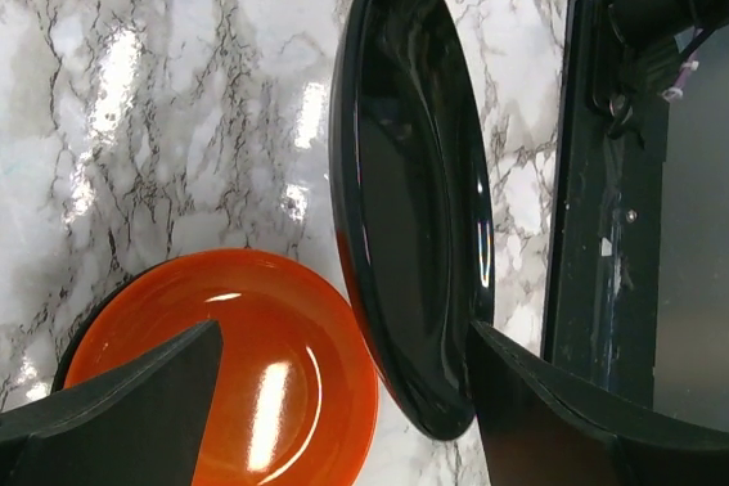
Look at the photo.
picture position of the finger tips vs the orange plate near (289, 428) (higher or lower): higher
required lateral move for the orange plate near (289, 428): left
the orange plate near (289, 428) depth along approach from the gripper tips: 3 centimeters
